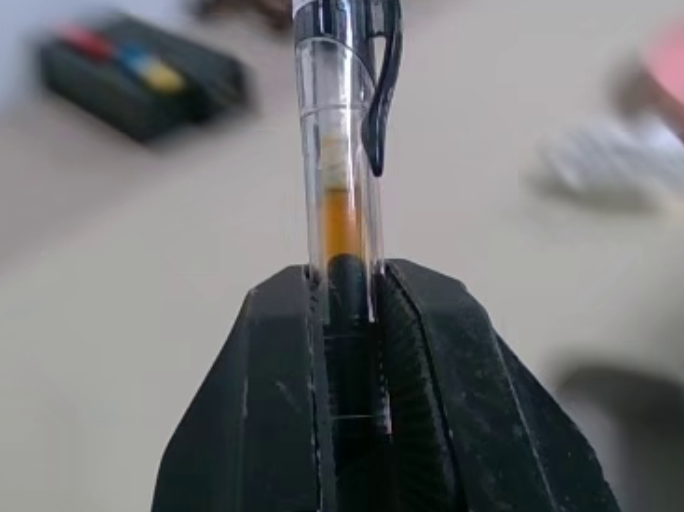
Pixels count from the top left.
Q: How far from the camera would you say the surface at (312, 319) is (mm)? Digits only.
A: 84
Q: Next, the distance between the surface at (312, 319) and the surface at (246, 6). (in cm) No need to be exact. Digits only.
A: 60
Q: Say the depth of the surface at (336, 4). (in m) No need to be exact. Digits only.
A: 0.11
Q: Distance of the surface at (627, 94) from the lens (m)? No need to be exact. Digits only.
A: 0.46
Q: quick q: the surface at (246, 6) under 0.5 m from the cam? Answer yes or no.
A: no
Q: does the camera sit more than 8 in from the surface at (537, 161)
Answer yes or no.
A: yes
